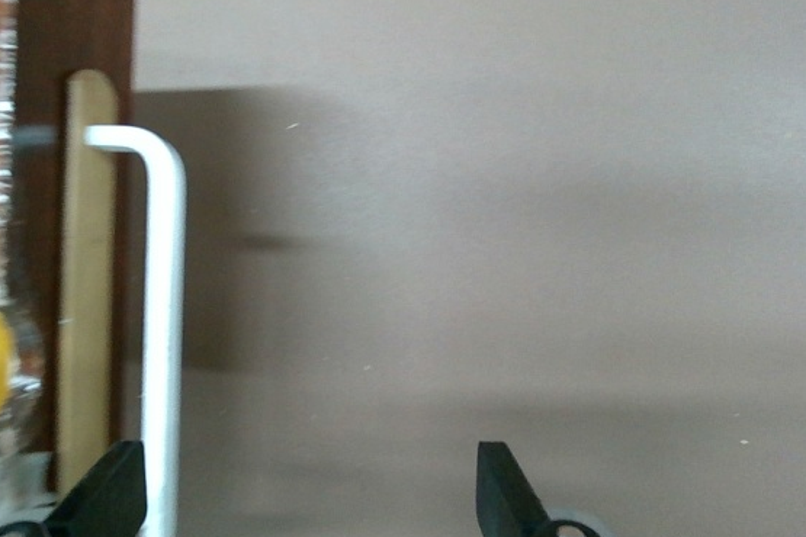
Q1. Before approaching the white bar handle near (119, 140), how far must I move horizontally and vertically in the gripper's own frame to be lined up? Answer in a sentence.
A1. In the gripper's frame, pointing the fingers straight at the white bar handle near (119, 140) calls for a shift of 3 in left and 4 in up.

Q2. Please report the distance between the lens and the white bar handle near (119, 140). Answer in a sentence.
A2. Judging by eye, the white bar handle near (119, 140) is 8 in from the camera.

